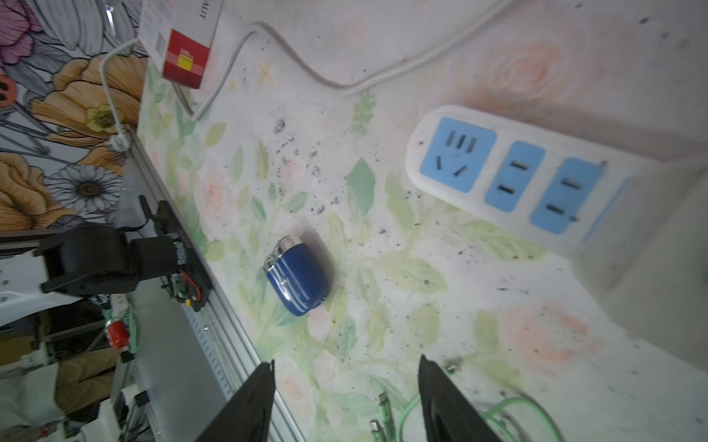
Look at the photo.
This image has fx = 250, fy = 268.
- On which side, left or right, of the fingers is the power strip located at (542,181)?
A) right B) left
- A
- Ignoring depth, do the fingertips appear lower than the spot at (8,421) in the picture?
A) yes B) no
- B
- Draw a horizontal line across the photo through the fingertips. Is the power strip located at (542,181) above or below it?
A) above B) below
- A
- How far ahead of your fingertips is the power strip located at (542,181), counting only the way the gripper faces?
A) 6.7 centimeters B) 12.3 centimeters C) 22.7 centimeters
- A
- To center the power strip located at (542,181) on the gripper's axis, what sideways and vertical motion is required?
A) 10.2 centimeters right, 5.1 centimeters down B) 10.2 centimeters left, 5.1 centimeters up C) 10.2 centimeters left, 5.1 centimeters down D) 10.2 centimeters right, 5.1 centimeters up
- D
